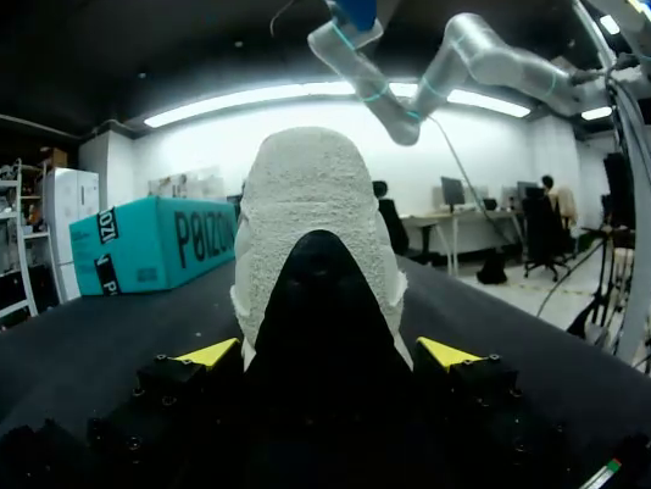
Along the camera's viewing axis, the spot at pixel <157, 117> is 2.6 meters out.
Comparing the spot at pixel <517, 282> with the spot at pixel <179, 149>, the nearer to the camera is the spot at pixel <517, 282>.
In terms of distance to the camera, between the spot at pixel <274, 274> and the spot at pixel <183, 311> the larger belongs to the spot at pixel <183, 311>.
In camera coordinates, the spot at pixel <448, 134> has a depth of 3.3 meters.
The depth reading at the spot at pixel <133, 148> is 3.0 meters.
